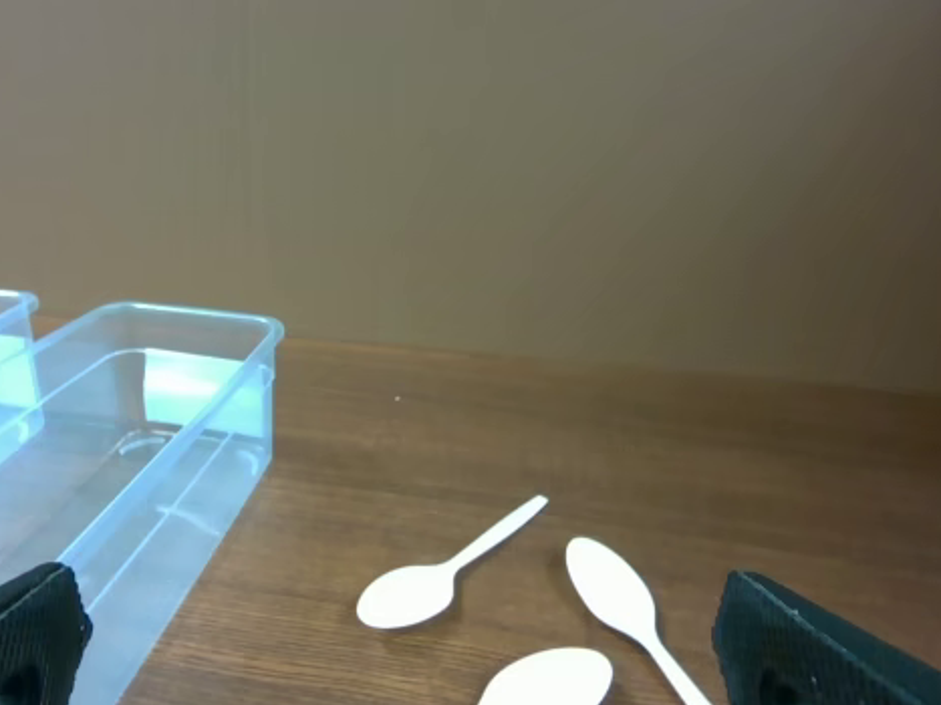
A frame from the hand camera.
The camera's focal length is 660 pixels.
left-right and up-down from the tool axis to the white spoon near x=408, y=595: Right by 0.1 inches / down by 7.1 inches.
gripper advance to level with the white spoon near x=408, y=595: 7.3 inches.
